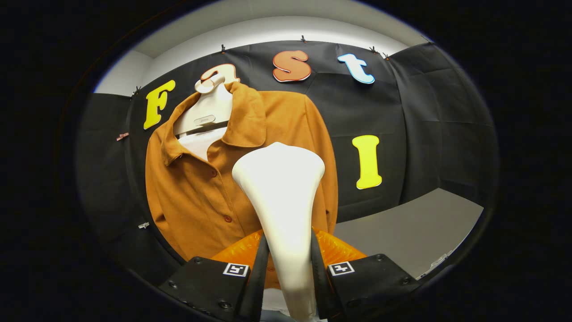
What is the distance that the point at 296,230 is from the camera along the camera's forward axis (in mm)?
112

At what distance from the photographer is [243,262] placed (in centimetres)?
7.4

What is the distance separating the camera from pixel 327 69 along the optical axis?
60.0 centimetres

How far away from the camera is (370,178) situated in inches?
28.71

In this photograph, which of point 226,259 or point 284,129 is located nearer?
point 226,259

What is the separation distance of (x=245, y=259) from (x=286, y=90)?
2.408 feet

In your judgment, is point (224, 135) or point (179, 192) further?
point (179, 192)

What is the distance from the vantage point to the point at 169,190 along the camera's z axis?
0.724 ft

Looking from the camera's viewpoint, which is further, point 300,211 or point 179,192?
point 179,192

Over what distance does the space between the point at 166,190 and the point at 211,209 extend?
11.6 centimetres

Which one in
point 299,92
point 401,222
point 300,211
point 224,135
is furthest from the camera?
point 299,92

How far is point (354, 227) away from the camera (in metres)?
0.33

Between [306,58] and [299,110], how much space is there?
2.176ft

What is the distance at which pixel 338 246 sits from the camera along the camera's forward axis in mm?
93

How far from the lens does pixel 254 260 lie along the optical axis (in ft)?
0.26

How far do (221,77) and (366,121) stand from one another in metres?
0.72

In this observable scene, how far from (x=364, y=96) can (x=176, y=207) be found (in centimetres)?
94.9

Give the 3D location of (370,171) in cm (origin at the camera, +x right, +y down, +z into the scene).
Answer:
(44.9, 2.4, 72.2)

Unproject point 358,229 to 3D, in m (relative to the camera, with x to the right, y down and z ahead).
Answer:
(0.177, 0.181, 0.313)

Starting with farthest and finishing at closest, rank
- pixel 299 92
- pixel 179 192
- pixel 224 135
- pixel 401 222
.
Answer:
pixel 299 92
pixel 401 222
pixel 179 192
pixel 224 135

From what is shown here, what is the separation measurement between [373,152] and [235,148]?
2.413 ft

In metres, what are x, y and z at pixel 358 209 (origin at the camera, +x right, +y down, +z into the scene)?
(0.401, 0.282, 0.755)

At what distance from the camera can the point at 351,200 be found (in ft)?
2.42
